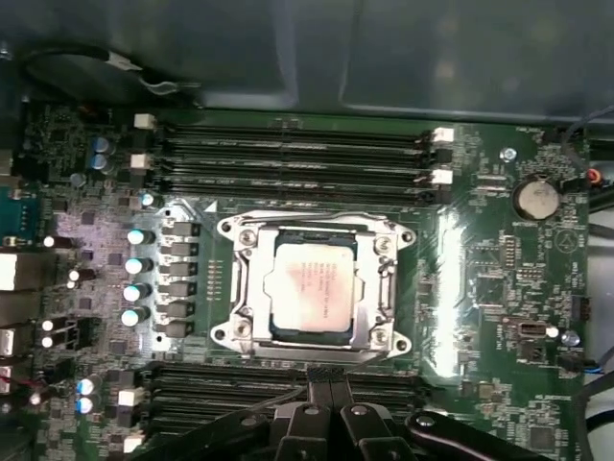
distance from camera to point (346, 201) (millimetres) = 199
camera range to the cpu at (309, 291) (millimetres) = 190
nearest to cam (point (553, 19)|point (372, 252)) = point (553, 19)
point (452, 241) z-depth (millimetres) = 199
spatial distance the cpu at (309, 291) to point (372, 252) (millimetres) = 38
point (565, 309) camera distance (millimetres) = 197
